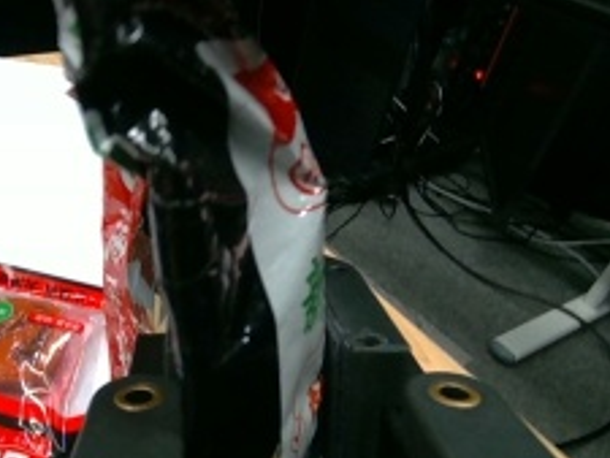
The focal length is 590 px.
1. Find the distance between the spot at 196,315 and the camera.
about 64 millimeters
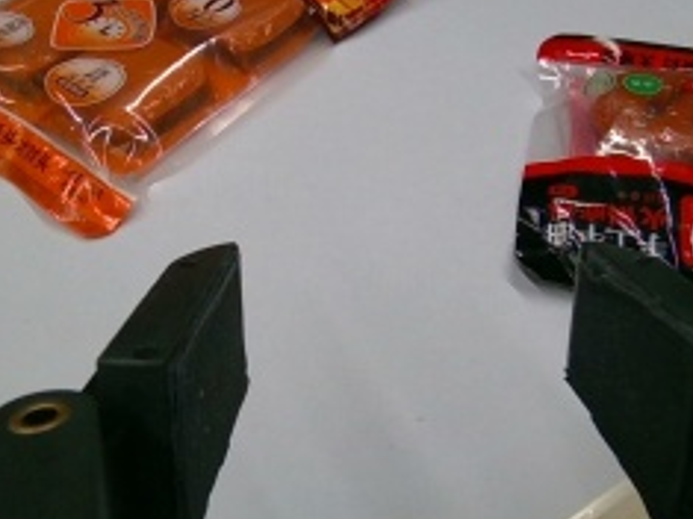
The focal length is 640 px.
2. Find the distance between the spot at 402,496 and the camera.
about 194 millimeters
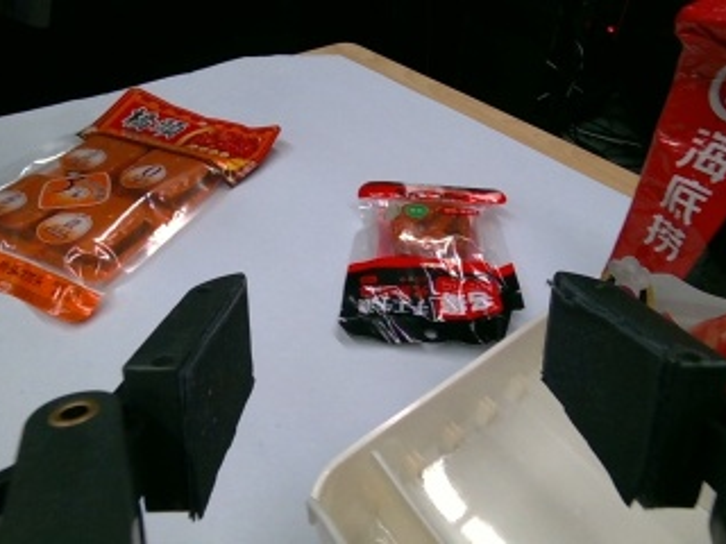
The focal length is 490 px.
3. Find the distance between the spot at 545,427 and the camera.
about 264 millimeters
